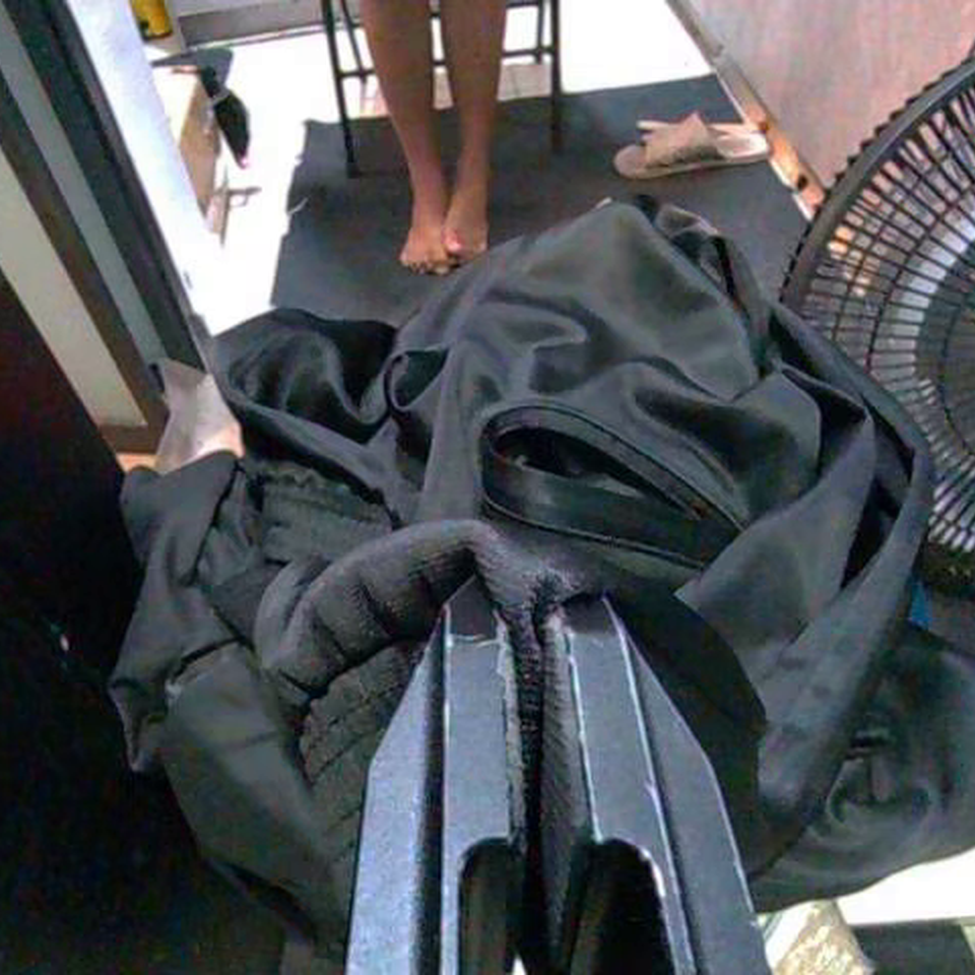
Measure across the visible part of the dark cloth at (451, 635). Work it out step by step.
True span ≈ 30.9 cm
Opposite edges: (129, 738), (929, 484)
Apparent span = √((929 - 129)² + (738 - 484)²) = 839 px
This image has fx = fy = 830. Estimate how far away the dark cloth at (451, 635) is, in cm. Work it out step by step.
Distance from the camera = focal length × true span / apparent span = 830 × 30.9 / 839 = 30.6 cm
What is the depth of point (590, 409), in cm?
29.5
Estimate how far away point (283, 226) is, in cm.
150.0
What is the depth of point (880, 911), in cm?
67.0
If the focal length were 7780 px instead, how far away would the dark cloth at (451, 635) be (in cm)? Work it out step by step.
Distance from the camera = focal length × true span / apparent span = 7780 × 30.9 / 839 = 286.5 cm
